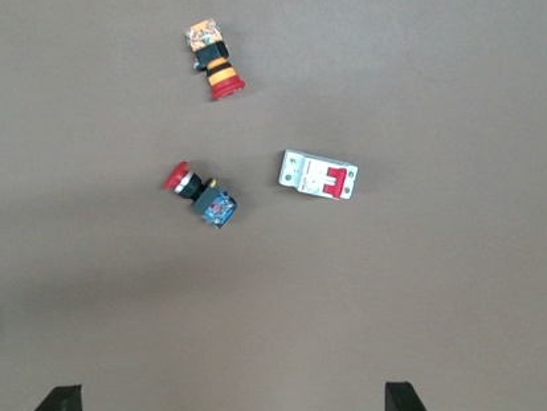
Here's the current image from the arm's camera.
Does the gap between the lens and the spot at (331, 96) exceed 40 cm? Write 1 for yes and 0 for no.
1
Given 30 cm, is the spot at (57, 65) nearer the camera than that? Write 1 for yes and 0 for no.
0
how far the spot at (229, 4) from the spot at (176, 202)
I need it in centimetres. Leave out the unit.
22.3
How much distance lies between the spot at (204, 302) and the spot at (313, 223), point to point? I need it in centimetres. Leave out the unit.
16.0
